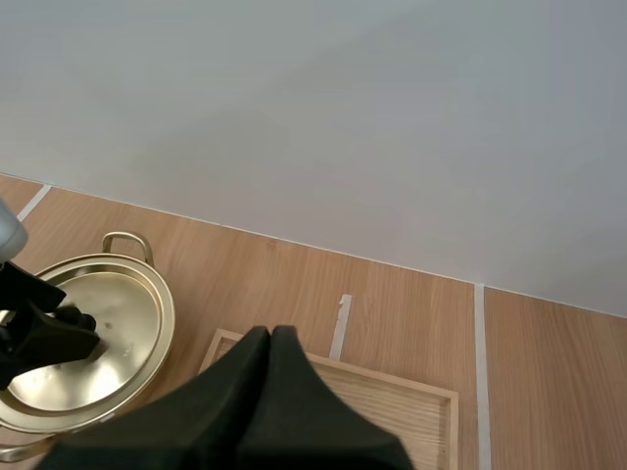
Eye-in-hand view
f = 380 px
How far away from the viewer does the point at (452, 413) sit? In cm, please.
37.2
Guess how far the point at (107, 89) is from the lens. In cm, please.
36.3
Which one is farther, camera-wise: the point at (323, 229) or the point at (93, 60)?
point at (323, 229)
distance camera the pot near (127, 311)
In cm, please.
36.3
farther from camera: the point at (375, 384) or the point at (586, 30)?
point at (375, 384)
